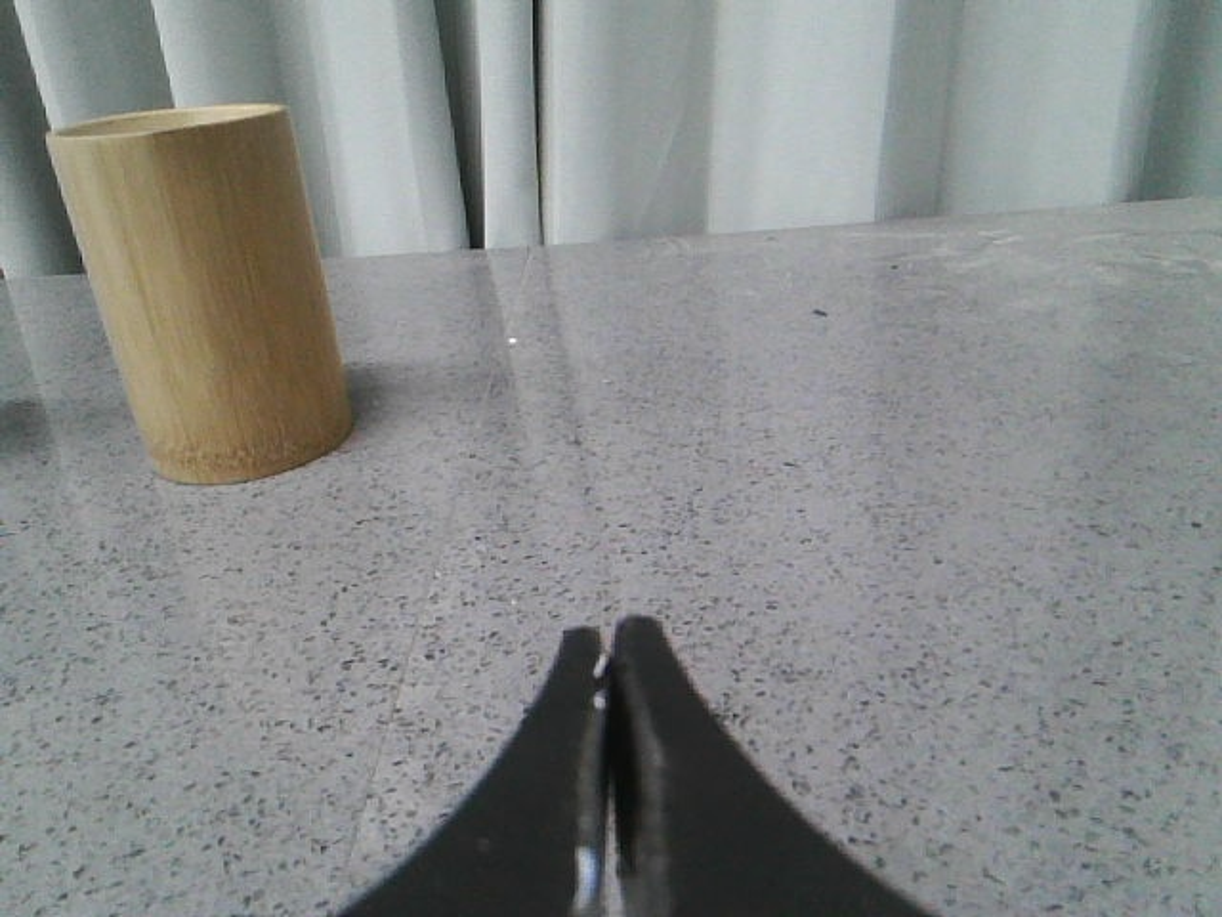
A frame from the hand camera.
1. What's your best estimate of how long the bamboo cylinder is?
147mm
